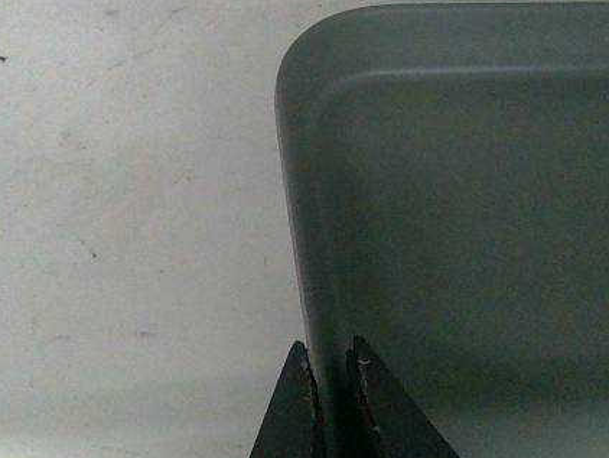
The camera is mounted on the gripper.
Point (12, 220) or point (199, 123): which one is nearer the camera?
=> Pretty sure it's point (12, 220).
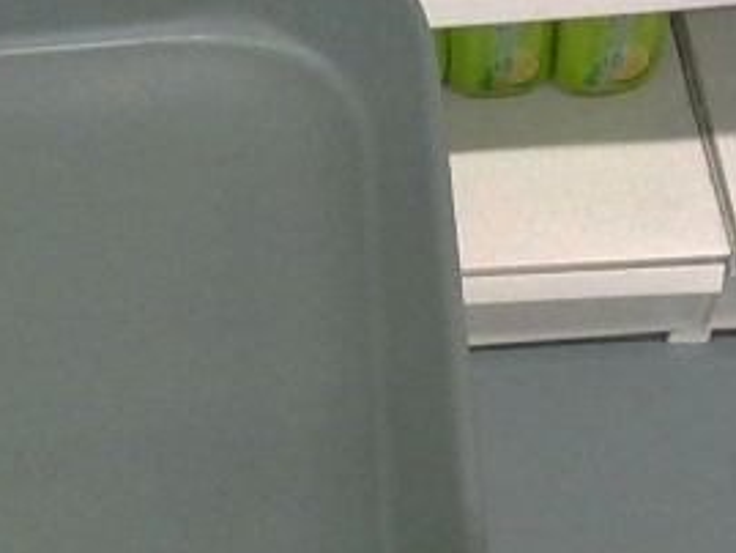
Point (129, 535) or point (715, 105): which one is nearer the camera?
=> Pretty sure it's point (129, 535).
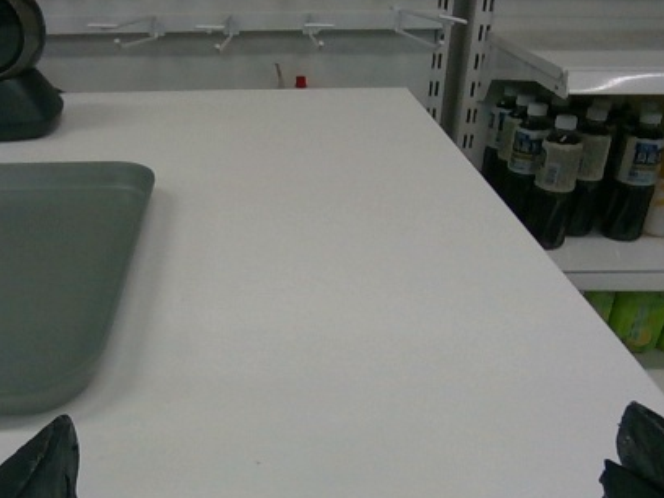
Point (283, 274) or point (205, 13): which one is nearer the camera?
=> Pretty sure it's point (283, 274).
